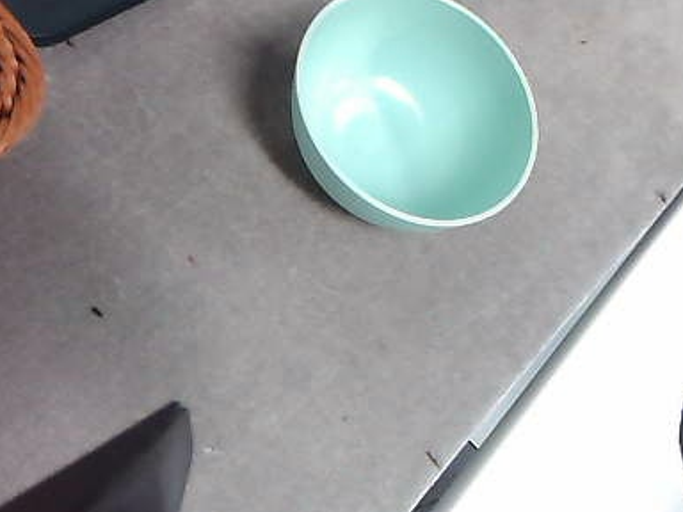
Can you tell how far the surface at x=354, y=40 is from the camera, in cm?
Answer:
39 cm.
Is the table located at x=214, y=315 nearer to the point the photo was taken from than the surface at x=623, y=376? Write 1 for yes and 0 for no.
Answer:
1
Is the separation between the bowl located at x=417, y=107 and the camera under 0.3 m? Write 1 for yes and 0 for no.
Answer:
0
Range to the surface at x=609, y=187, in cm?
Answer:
45 cm.
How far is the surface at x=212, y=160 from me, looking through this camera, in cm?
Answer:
38 cm.
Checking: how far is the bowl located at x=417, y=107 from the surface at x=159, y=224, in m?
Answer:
0.15 m.
